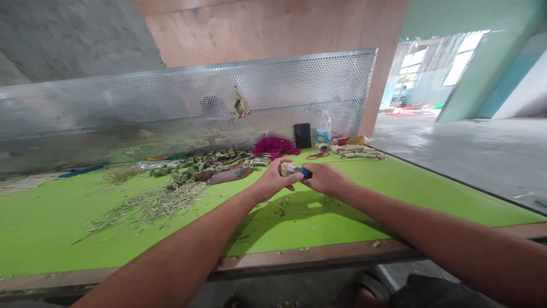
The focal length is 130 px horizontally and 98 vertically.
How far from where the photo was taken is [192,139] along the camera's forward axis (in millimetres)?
986

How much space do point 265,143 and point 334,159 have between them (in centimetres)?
32.3

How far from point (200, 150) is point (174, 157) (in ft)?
0.51

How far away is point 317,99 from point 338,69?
6.36 inches

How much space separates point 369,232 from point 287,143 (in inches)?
19.90

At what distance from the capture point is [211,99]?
3.927 feet

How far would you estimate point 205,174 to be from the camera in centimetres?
51.0

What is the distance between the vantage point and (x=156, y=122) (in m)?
1.41

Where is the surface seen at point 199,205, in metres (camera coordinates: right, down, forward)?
(-0.204, 0.187, 0.377)

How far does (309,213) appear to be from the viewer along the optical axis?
0.30 metres

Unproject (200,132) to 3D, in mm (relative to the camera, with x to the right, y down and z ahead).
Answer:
(-591, -237, 1100)

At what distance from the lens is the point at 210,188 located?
0.45 metres

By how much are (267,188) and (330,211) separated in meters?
0.16

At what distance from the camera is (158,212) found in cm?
36.3

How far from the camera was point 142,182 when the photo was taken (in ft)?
1.87

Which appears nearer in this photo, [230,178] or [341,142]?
[230,178]

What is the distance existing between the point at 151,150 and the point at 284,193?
891mm

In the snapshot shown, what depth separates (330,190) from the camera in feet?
0.86

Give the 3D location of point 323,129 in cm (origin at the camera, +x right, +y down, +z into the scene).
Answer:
(25.0, -15.7, 64.9)
